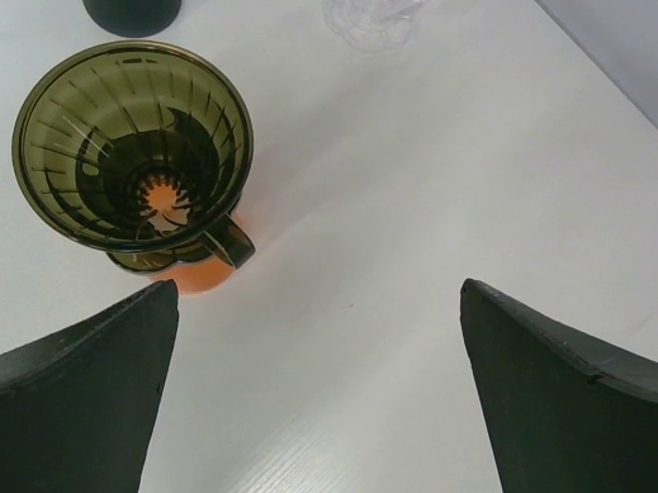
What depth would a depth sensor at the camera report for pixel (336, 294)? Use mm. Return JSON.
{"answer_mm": 429}

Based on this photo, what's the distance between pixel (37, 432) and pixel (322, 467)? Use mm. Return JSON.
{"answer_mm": 351}

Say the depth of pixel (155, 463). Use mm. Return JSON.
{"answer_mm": 375}

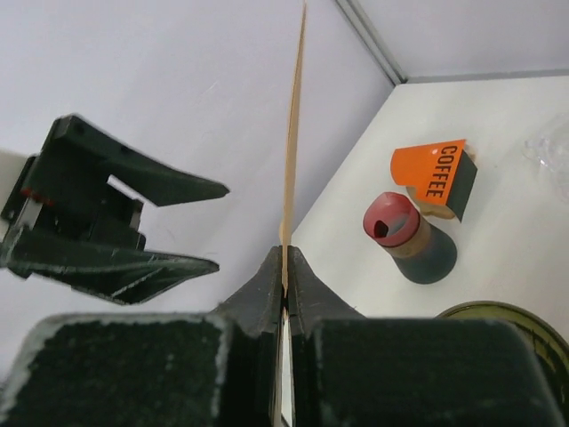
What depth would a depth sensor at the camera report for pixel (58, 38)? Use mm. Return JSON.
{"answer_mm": 540}

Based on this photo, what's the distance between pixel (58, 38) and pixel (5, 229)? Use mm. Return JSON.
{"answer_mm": 473}

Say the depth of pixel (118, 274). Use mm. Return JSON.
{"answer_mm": 248}

